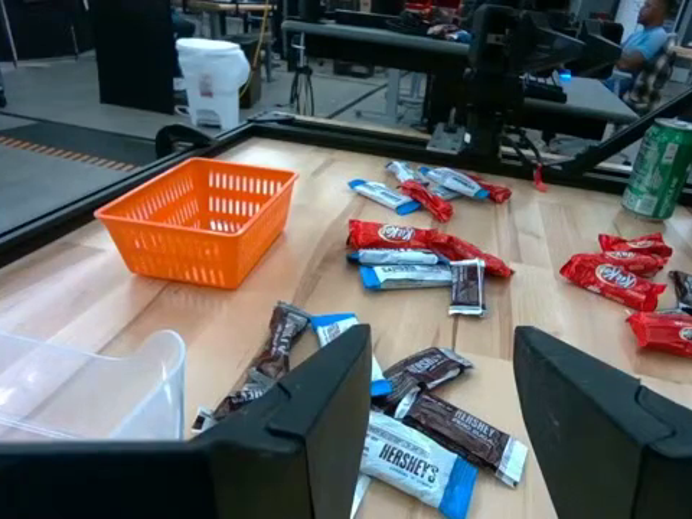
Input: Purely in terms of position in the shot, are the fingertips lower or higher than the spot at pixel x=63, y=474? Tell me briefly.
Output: In the shot, the fingertips appear higher than the spot at pixel x=63, y=474.
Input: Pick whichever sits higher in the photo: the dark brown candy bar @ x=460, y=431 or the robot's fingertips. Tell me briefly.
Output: In the photo, the robot's fingertips appear higher than the dark brown candy bar @ x=460, y=431.
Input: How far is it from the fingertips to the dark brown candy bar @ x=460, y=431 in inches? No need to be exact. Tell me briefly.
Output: Something like 7 in.
